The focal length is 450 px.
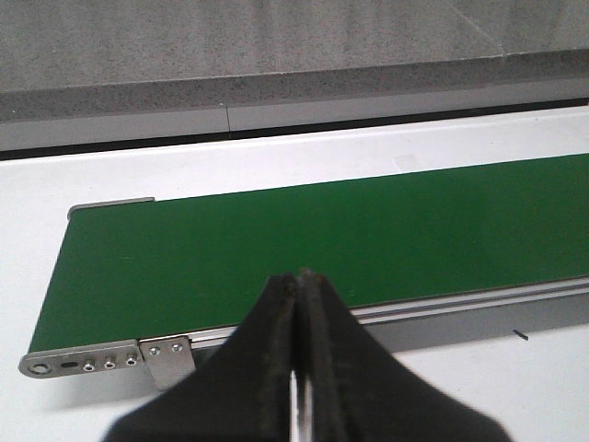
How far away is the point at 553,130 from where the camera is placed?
2.125 ft

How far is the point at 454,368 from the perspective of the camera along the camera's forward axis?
14.86 inches

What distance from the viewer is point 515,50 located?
0.620 meters

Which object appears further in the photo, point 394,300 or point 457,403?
point 394,300

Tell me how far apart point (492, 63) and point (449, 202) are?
0.941ft

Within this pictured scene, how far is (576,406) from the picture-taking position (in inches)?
13.80

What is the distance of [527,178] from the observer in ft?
1.478

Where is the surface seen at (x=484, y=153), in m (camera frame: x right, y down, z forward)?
(0.253, -0.063, 0.607)

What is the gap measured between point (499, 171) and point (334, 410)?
0.446 meters

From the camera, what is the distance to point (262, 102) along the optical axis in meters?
0.604

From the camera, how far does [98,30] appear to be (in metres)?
0.641

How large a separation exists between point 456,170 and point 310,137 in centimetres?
23.6

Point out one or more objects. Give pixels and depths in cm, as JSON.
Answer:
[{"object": "matte green conveyor belt", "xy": [322, 239], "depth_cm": 39.5}]

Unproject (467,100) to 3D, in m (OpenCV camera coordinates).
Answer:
(0.248, -0.144, 0.655)

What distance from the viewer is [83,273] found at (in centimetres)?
37.0

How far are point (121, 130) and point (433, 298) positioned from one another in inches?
18.04

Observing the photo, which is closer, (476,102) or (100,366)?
(100,366)

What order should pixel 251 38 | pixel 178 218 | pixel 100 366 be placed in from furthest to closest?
pixel 251 38 → pixel 178 218 → pixel 100 366
